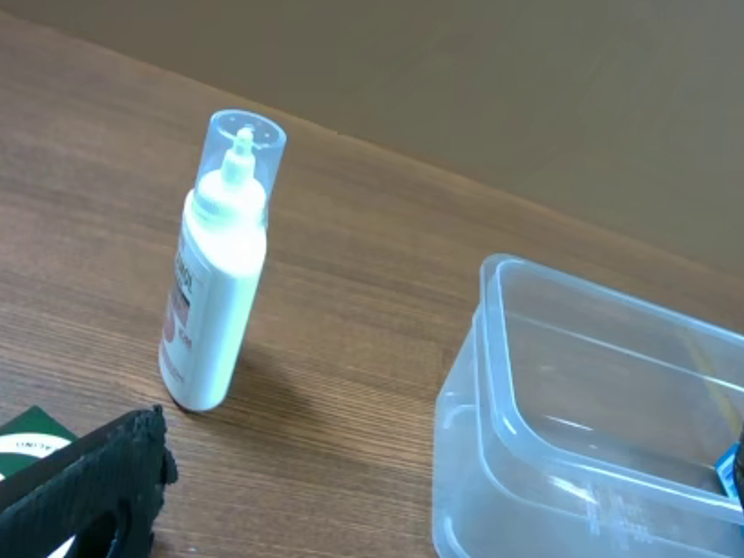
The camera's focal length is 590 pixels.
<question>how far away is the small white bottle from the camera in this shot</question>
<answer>24.1 centimeters</answer>
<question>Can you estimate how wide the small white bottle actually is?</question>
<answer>3.5 centimeters</answer>
